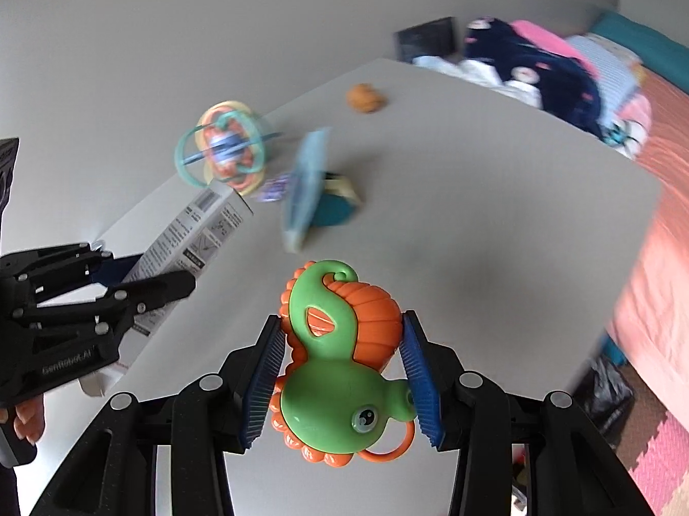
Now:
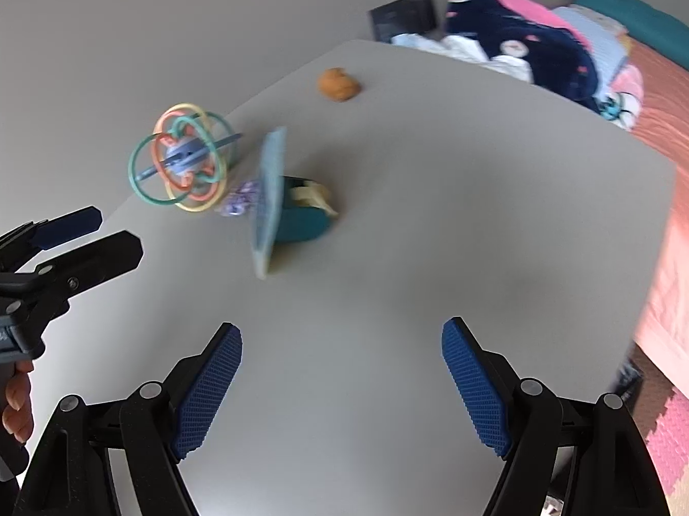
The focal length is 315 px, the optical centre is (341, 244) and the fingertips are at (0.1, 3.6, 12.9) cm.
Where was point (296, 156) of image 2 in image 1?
[330, 155]
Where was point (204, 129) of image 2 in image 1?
[250, 124]
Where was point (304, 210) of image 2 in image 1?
[330, 198]
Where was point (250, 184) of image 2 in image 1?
[286, 176]
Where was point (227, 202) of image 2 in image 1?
[263, 190]
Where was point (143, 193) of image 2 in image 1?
[188, 175]
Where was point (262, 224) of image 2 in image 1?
[297, 210]
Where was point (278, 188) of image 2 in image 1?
[314, 181]
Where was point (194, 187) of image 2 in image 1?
[233, 175]
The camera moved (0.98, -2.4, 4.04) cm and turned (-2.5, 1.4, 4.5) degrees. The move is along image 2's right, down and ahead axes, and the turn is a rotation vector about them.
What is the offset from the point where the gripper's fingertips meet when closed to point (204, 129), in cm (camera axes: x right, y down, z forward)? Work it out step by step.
Same point in image 1: (250, 124)
Lens distortion: too large to triangulate
Depth by eye ≈ 22.5 cm
Right of the camera ≈ -11.1 cm
Down from the camera ≈ -9.3 cm
From the fingertips = (right, down, depth) - fingertips = (-11.1, -9.3, 22.5) - (0.1, 3.6, 12.9) = (-11.2, -12.9, 9.6) cm
Between the fingers? no
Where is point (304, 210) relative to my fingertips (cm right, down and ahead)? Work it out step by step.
Same point in image 1: (330, 198)
Lens distortion: small
Corrected for the turn = (330, 198) rotated by (2.5, -1.4, -4.5) degrees = (318, 185)
Parallax in y = 185 - 210 = -25 px
Pixels from centre = 185 - 244 = -59 px
Depth = (focal length × move down - pixels from centre × move ahead) / parallax = (315 × (-2.4) - (-59) × 4.04) / (-25) = (-756 - (-238.36)) / (-25) = -517.64 / (-25) = 20.7 cm
Right of the camera = (x - centre x) × depth / focal length = (304 - 341) × 20.7 / 315 = -2.4 cm
Down from the camera = (y - centre y) × depth / focal length = (210 - 244) × 20.7 / 315 = -2.2 cm
From the fingertips = (right, down, depth) - fingertips = (-2.4, -2.2, 20.7) - (0.1, 3.6, 12.9) = (-2.5, -5.8, 7.8) cm
Between the fingers? no
